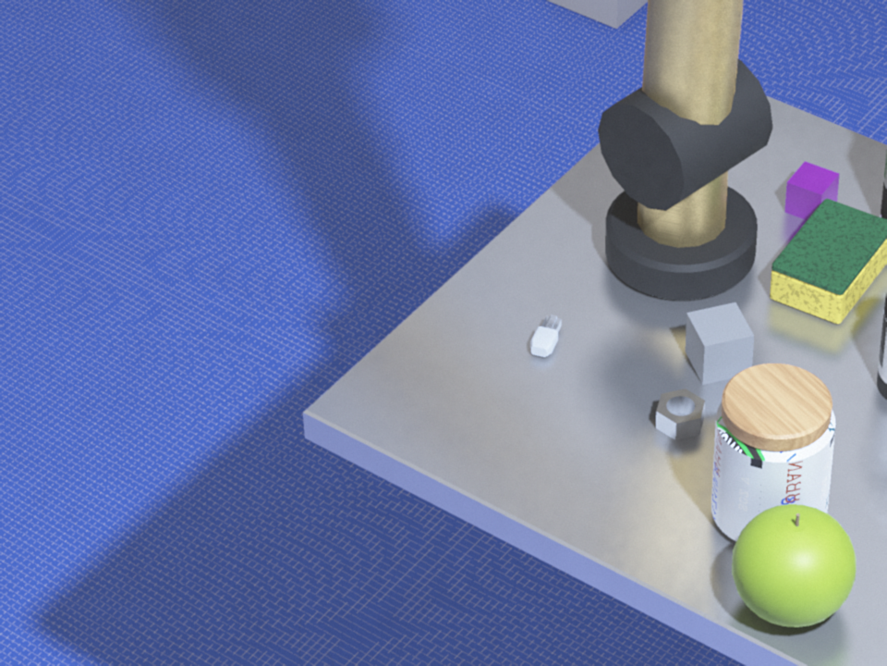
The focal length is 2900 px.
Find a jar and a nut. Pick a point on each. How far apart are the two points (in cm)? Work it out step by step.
Jar: at (771, 444), depth ≈ 192.1 cm
Nut: at (680, 405), depth ≈ 208.9 cm
Gap in the image plane ≈ 5.1 cm
Depth gap = 208.9 − 192.1 = 16.8 cm
Straight-line distance = √(gap in the image plane² + depth gap²) = √(5.1² + 16.8²) = 17.6 cm
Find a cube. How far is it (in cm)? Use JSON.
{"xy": [719, 342], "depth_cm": 209.3}
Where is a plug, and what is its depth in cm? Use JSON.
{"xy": [546, 337], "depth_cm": 214.1}
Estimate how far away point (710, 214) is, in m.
2.163
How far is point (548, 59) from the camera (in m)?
3.507
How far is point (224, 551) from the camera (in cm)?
291.5
